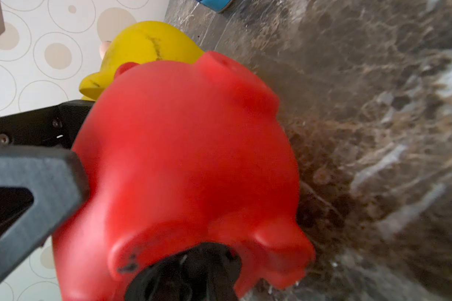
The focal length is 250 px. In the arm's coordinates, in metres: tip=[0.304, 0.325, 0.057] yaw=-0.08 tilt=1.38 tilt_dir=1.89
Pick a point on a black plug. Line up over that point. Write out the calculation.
Black plug: pixel (187, 288)
Where the gripper would land: (194, 272)
Offset right in the picture ≈ 0.001 m
Offset up in the picture ≈ -0.005 m
Picture right, in the arm's axes = (cos(yaw), sin(yaw)) = (cos(-0.08), sin(-0.08)) = (0.997, -0.080)
Picture up, in the arm's axes = (-sin(yaw), cos(yaw)) = (0.080, 0.997)
Move = offset right * picture right + offset up * picture up = 0.001 * (0.997, -0.080) + (-0.005) * (0.080, 0.997) = (0.001, -0.005) m
New position = tip + move = (0.304, 0.325) + (0.001, -0.005) = (0.305, 0.320) m
Length of the move = sqrt(0.001^2 + (-0.005)^2) = 0.005 m
Lined up to begin with (within 0.02 m)? 0.005 < 0.02, so yes
